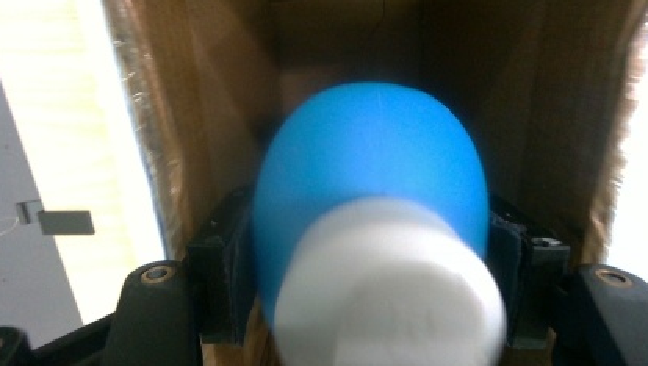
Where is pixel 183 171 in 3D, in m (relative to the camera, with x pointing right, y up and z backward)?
(-0.033, 0.003, -0.079)

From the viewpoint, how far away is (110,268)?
0.958 ft

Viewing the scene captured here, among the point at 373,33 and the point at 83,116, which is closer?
the point at 373,33

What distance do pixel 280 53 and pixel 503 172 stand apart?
0.523 ft

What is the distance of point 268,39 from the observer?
7.31 inches

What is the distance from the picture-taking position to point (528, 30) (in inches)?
3.77

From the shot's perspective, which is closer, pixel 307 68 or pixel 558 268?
pixel 558 268

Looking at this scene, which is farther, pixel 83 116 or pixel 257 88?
pixel 83 116

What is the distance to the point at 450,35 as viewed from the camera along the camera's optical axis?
0.536 ft

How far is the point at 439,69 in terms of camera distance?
0.602 ft

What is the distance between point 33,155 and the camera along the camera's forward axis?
26.7cm

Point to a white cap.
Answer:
[387, 285]

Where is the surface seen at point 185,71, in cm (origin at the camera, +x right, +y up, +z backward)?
(-3.4, 2.7, -8.3)

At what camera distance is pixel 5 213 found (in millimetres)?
304

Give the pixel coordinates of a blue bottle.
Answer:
[371,185]

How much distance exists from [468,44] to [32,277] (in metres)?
0.418

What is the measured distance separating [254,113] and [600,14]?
11.9cm

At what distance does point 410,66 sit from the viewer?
0.710ft

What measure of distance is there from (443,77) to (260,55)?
94 millimetres
